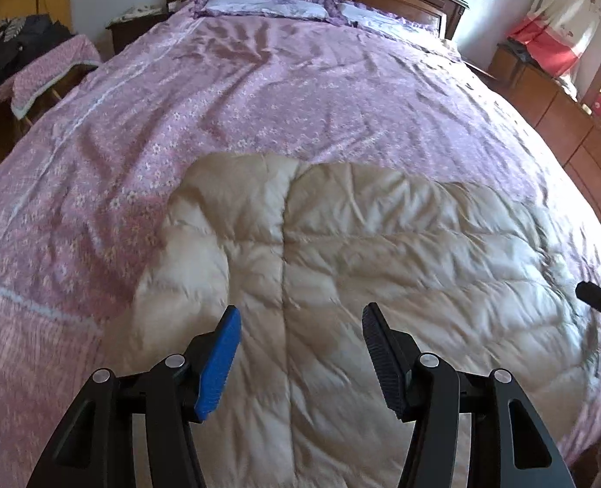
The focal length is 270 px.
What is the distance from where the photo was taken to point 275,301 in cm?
13.6

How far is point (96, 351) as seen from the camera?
131mm

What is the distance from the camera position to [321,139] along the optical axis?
1.027 feet

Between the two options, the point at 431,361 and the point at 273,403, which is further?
the point at 273,403

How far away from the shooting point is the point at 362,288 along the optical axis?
14.5 centimetres

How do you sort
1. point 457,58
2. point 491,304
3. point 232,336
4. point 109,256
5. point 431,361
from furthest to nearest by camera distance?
1. point 457,58
2. point 109,256
3. point 491,304
4. point 232,336
5. point 431,361

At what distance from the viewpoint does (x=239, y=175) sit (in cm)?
16.1

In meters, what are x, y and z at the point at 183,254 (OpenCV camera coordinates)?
(-0.061, 0.005, 0.128)

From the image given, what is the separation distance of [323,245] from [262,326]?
2.30 inches

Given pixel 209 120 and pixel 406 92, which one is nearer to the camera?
pixel 209 120

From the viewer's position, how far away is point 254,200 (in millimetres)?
157

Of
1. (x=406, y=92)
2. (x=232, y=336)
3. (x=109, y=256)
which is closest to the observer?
(x=232, y=336)

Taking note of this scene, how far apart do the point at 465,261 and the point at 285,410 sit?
0.473 feet

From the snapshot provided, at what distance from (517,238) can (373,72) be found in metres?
0.527

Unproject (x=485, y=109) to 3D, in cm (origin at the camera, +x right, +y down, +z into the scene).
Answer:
(57.0, -41.5, 59.4)

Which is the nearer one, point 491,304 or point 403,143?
point 491,304

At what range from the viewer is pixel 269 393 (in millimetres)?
108

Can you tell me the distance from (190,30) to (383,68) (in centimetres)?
71.1

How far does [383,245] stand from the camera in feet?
0.525

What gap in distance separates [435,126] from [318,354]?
452 millimetres

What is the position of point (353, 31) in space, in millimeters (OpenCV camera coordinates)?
(229, -926, 869)

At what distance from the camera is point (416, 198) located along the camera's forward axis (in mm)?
178

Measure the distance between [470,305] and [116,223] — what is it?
0.277 meters
